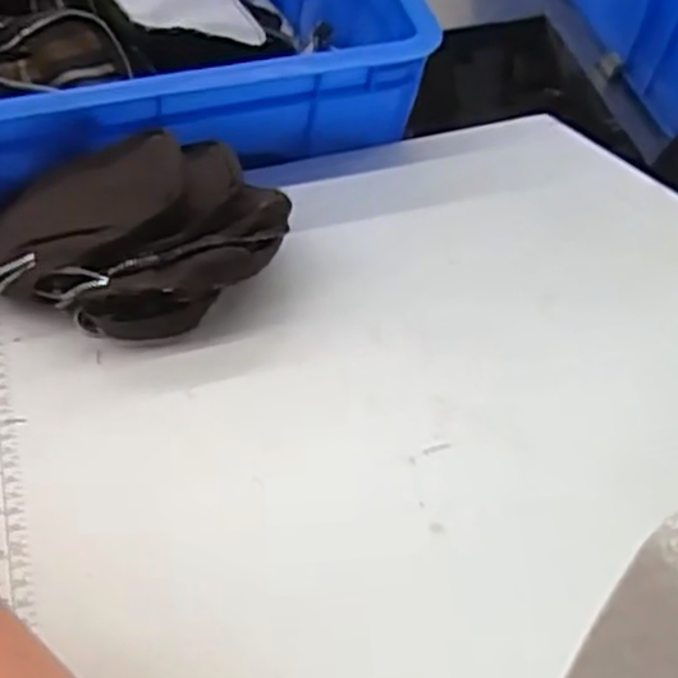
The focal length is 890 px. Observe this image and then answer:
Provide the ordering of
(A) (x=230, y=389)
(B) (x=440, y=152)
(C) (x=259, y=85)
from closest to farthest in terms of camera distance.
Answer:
(A) (x=230, y=389) < (C) (x=259, y=85) < (B) (x=440, y=152)

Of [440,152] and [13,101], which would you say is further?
[440,152]

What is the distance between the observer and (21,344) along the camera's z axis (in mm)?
463

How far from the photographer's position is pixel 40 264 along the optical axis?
45.9 centimetres

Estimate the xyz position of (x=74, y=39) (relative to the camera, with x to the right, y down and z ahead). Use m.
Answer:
(-0.187, -0.212, 0.604)

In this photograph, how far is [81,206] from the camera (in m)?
0.496

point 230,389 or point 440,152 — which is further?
point 440,152

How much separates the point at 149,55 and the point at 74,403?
0.976ft

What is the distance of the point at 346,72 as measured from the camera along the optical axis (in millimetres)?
591

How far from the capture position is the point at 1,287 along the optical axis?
48.5cm

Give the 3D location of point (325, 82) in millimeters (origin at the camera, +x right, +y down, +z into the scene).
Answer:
(-10, -175, 596)

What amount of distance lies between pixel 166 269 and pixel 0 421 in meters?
0.111

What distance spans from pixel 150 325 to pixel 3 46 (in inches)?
10.84

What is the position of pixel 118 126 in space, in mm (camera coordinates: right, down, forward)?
(-143, -138, 559)

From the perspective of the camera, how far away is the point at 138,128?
56.3 cm

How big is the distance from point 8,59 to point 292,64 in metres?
0.194

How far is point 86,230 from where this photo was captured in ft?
1.553

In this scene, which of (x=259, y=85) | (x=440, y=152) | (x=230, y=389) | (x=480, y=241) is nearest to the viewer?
(x=230, y=389)

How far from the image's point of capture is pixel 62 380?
439mm

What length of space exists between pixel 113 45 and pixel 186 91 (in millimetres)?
85

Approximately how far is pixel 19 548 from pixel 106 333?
5.40 inches

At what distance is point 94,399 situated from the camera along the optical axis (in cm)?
42.8
